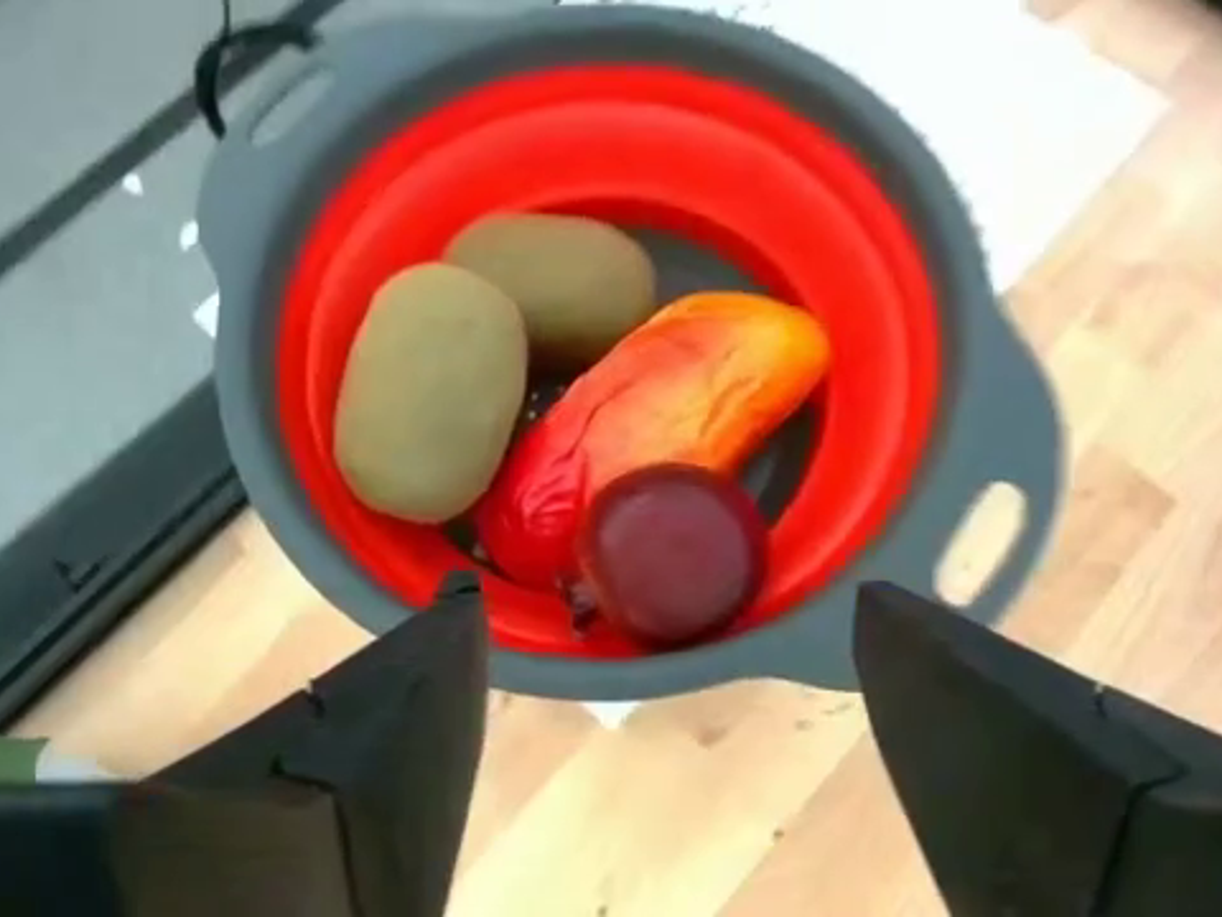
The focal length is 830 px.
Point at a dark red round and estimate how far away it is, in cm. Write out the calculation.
Pixel: (668, 546)
Edge pixels: (589, 530), (757, 582)
Span in pixels = sqrt((757 - 589)**2 + (582 - 530)**2) = 176 px
True span ~ 4.0 cm
Depth = focal length * true span / span in pixels = 830 * 4.0 / 176 = 18.9 cm
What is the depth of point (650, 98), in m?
0.258
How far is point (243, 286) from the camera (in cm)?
21.8
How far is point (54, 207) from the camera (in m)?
1.523
